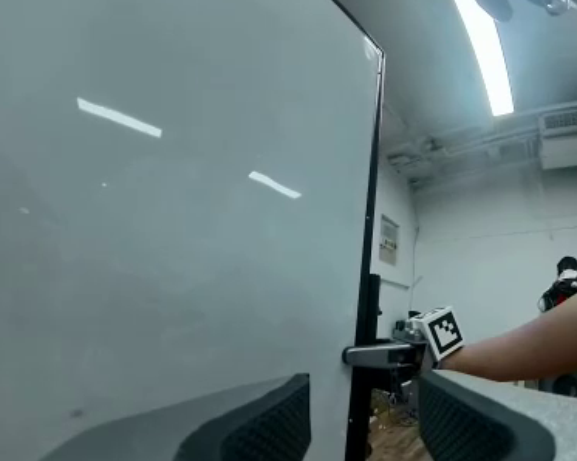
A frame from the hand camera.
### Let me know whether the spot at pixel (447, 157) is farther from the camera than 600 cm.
no

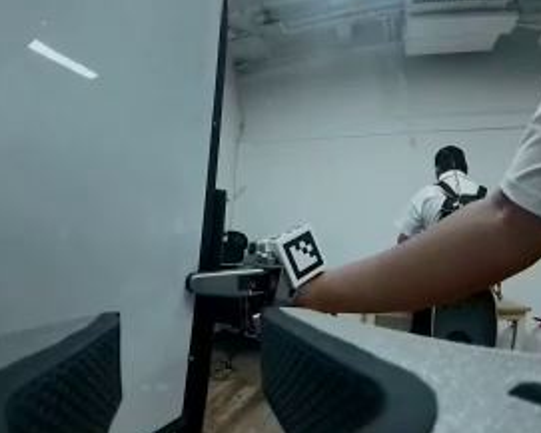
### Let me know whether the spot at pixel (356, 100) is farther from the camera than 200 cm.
yes

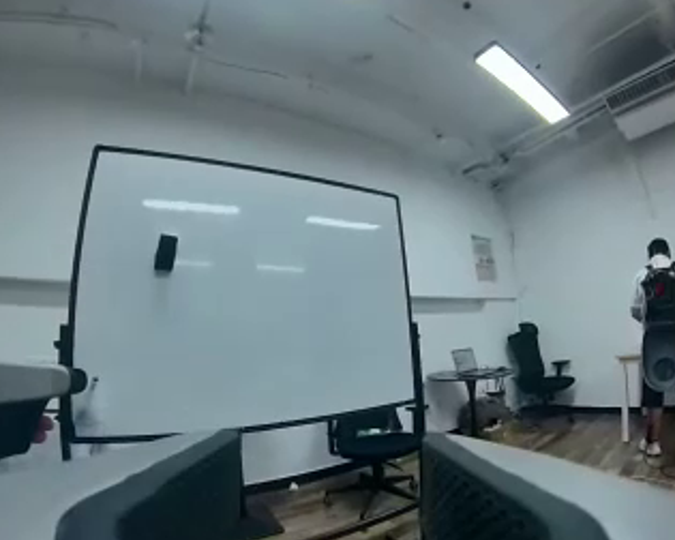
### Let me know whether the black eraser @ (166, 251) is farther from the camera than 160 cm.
no

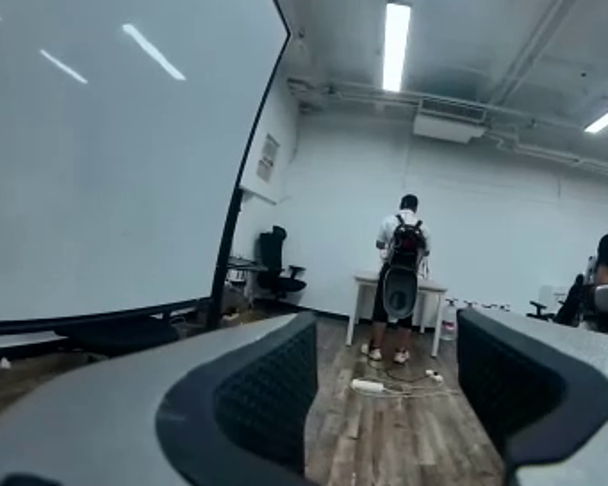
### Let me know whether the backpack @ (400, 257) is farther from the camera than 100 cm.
yes

